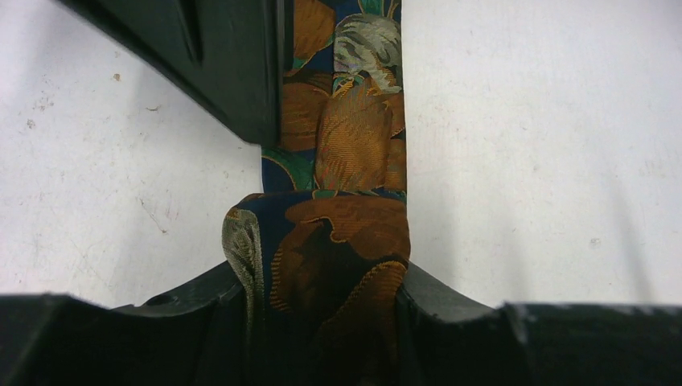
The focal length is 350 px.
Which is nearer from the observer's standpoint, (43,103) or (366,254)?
(366,254)

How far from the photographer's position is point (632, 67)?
0.196 metres

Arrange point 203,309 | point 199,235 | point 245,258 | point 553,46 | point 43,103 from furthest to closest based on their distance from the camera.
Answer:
1. point 553,46
2. point 43,103
3. point 199,235
4. point 245,258
5. point 203,309

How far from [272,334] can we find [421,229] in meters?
0.090

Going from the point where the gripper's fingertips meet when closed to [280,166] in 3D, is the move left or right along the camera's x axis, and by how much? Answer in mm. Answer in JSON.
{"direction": "left", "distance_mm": 22}

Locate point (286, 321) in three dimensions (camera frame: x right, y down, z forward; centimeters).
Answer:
(-1.4, 3.2, 9.1)

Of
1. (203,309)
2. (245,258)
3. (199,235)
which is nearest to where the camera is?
(203,309)

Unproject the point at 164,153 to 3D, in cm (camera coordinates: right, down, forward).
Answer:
(-8.4, -2.1, 16.7)

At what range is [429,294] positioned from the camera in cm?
7.9

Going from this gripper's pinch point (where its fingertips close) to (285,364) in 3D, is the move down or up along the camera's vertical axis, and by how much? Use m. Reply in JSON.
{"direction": "down", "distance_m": 0.028}

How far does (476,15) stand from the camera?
0.672ft

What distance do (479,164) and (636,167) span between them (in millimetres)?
81

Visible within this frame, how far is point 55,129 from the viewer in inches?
6.67

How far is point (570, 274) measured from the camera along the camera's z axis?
6.08 inches

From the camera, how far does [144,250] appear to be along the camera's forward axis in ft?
0.495

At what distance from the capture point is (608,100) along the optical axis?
188mm

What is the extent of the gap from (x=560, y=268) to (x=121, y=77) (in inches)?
9.27

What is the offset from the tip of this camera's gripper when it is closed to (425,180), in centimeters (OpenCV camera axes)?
(4.7, -2.5, 1.8)

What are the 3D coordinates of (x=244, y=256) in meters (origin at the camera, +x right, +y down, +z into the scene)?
(-0.025, 0.016, 0.093)

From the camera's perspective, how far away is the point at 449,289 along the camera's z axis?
8.4cm

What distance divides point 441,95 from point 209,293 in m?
0.155

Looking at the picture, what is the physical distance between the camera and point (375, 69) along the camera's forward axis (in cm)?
17.6

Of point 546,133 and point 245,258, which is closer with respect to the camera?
point 245,258

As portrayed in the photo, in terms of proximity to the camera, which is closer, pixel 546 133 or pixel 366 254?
pixel 366 254

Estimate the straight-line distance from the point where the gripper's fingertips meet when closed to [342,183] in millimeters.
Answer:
24

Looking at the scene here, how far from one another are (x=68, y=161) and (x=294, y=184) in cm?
11.0

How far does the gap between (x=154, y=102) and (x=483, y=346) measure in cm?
18.8
